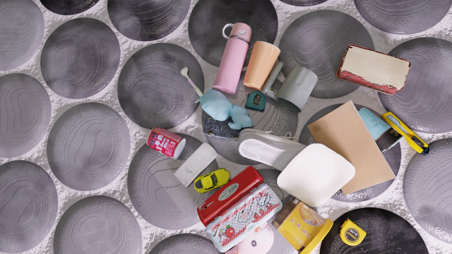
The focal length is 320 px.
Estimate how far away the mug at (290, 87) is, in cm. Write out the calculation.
Opposite edges: (302, 66), (281, 105)
True span across the view ≈ 12.3 cm
Apparent span = √((302 − 281)² + (105 − 66)²) = 44 px
Distance = focal length × true span ÷ apparent span = 320 × 12.3 ÷ 44 = 89.5 cm
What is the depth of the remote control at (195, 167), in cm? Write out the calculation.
Opposite edges: (212, 147), (179, 181)
True span across the view ≈ 13.5 cm
Apparent span = √((212 − 179)² + (181 − 147)²) = 47 px
Distance = focal length × true span ÷ apparent span = 320 × 13.5 ÷ 47 = 91.9 cm
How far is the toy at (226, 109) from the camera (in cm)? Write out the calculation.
Opposite edges: (202, 94), (251, 126)
True span across the view ≈ 16.2 cm
Apparent span = √((251 − 202)² + (126 − 94)²) = 59 px
Distance = focal length × true span ÷ apparent span = 320 × 16.2 ÷ 59 = 87.9 cm
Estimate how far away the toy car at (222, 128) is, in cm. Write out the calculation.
Opposite edges: (203, 125), (240, 131)
True span across the view ≈ 10.7 cm
Apparent span = √((240 − 203)² + (131 − 125)²) = 37 px
Distance = focal length × true span ÷ apparent span = 320 × 10.7 ÷ 37 = 92.5 cm
